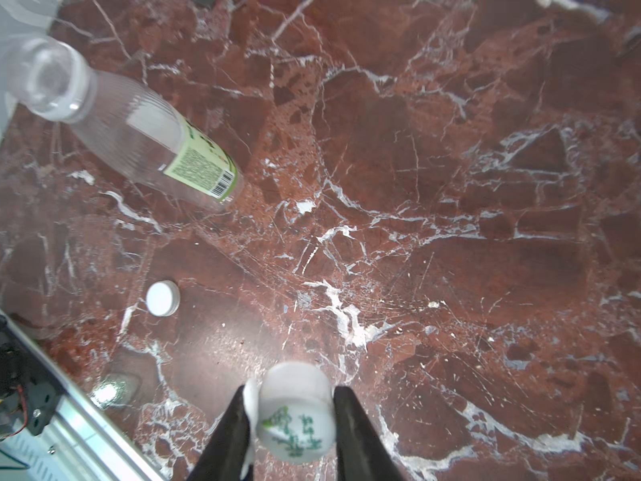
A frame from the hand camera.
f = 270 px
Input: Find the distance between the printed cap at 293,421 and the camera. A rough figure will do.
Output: 0.08 m.
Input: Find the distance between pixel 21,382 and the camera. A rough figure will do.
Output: 0.33 m.
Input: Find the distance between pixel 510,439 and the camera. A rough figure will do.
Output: 0.25 m.
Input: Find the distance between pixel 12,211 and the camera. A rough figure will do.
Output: 0.39 m.
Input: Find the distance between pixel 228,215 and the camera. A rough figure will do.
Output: 0.32 m.
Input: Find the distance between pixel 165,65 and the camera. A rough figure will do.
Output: 0.36 m.
